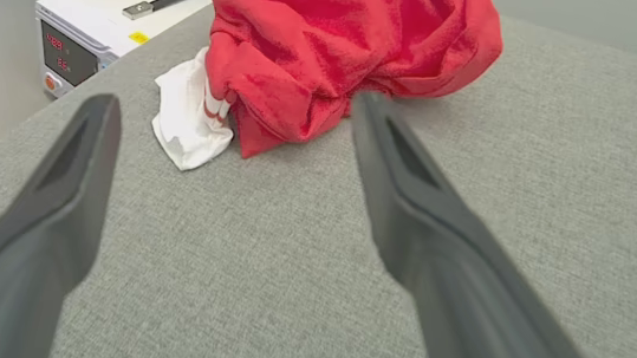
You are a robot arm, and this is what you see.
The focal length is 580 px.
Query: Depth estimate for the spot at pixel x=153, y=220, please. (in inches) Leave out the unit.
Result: 11.0
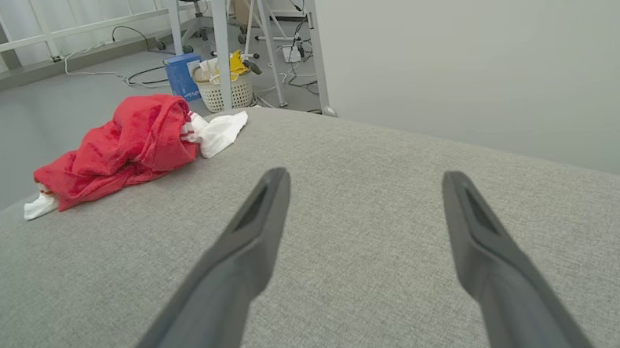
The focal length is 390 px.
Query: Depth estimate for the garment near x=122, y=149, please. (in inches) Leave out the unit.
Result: 16.8
